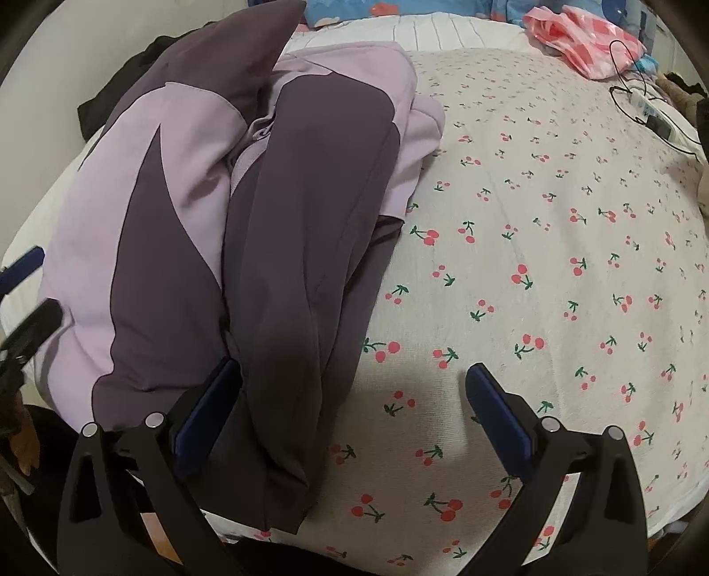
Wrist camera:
Question: Is the spot at column 318, row 510 set back farther from the camera than the spot at column 451, row 279? Answer yes or no.
Answer: No

Question: Is the spot at column 453, row 499 set back farther from the camera than the spot at column 557, row 357? Answer yes or no.
Answer: No

Question: Is the spot at column 212, row 332 set back farther from the camera than the spot at column 522, row 126? Answer yes or no.
Answer: No

Question: Along the viewing direction, how far away is the spot at column 523, row 349?
Answer: 12.0 centimeters

Question: Say how far the spot at column 451, row 279 is from the spot at column 318, row 510.
Answer: 14.0 centimeters

Question: Find the real distance, not the image one, between the spot at column 557, row 357 and the spot at column 523, row 349.
Answer: 2.2 centimeters

Question: how far is it the spot at column 453, row 499 to the spot at column 212, row 332
Answer: 13.2 centimeters

